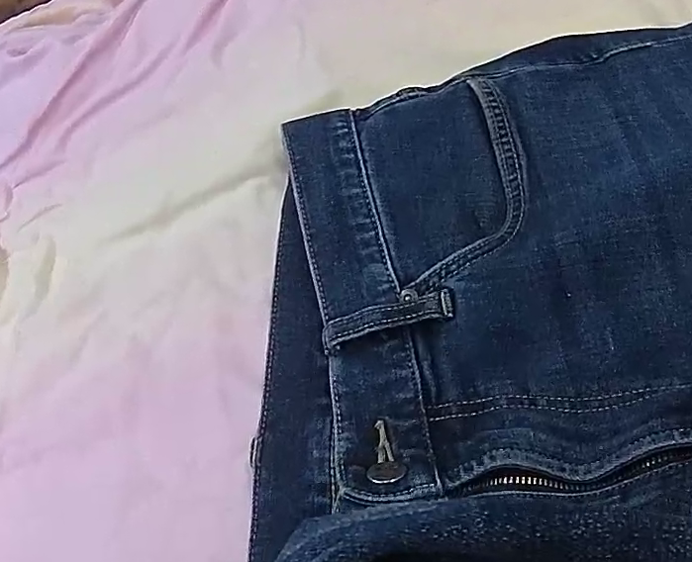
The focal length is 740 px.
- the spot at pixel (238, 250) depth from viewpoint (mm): 410
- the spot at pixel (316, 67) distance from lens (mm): 479
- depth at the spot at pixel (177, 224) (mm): 448
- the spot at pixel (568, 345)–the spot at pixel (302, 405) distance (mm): 120
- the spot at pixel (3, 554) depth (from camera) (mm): 344
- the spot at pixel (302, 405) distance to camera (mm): 330
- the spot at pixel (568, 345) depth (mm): 297
